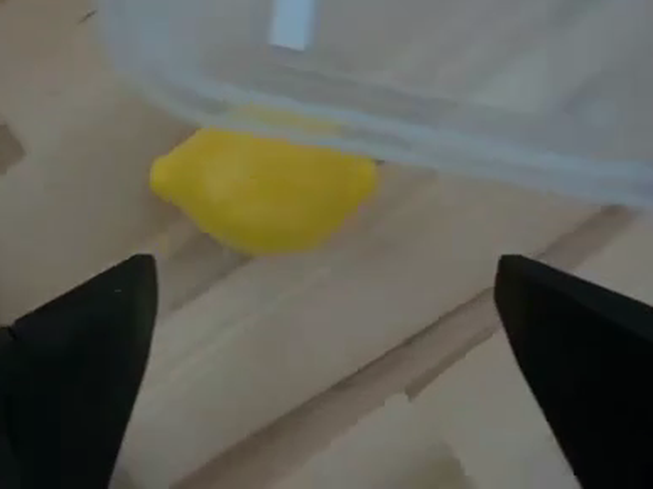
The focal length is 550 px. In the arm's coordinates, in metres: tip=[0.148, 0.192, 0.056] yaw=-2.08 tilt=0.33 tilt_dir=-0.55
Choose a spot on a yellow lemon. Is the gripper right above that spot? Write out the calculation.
Yellow lemon: at (264, 189)
Where the gripper would land: (313, 252)
Offset right in the image ≈ -0.015 m
Offset up in the image ≈ 0.019 m
Image right, in the arm's axes = (cos(yaw), sin(yaw)) = (cos(-2.08), sin(-2.08)) = (-0.487, -0.873)
Image up, in the arm's axes = (-sin(yaw), cos(yaw)) = (0.873, -0.487)
Move = offset right × image right + offset up × image up = -0.015 × (-0.487, -0.873) + 0.019 × (0.873, -0.487) = (0.024, 0.004) m
Target = tip + move = (0.148, 0.192) + (0.024, 0.004) = (0.172, 0.196) m
Length of the move = √(0.024² + 0.004²) = 0.024 m
Lined up (within 0.02 m)? 0.024 ≥ 0.02, so no
